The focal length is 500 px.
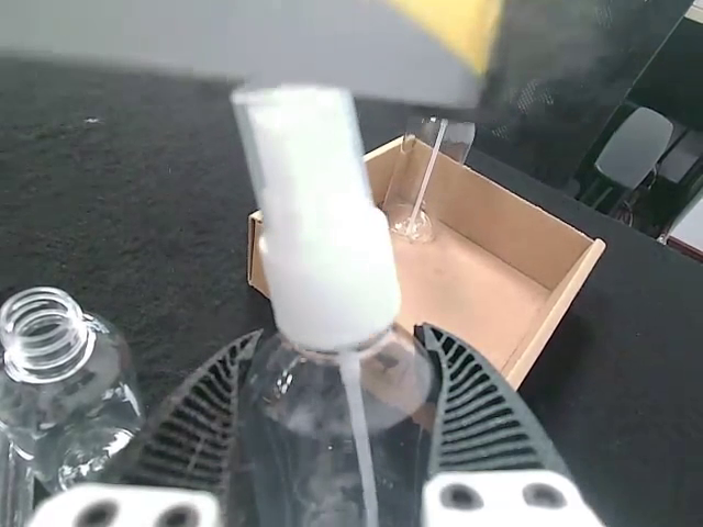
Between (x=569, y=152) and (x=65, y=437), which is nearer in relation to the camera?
(x=65, y=437)

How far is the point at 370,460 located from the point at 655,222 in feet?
5.155

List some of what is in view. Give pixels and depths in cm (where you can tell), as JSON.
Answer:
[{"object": "uncapped bottle", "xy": [54, 363], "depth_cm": 14.5}, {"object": "clear bottle", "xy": [309, 416]}]

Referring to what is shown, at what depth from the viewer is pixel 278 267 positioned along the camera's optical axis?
0.095m

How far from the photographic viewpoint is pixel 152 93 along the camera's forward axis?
1.350 ft

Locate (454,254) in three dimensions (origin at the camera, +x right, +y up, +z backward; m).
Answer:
(0.073, 0.003, -0.337)

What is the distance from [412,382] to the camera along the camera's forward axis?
0.345ft

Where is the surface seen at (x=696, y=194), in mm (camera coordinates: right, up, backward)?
(947, 172, -1347)

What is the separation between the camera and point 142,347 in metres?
0.253

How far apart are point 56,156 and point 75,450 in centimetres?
24.4

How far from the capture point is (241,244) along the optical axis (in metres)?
0.312

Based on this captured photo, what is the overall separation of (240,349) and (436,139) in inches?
8.60

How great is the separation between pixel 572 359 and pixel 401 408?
0.229 meters

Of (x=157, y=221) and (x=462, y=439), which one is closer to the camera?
(x=462, y=439)

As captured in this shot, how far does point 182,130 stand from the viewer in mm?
383

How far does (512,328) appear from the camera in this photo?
30.0cm

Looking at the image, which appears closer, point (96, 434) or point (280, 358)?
point (280, 358)

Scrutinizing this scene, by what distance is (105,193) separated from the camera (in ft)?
1.060
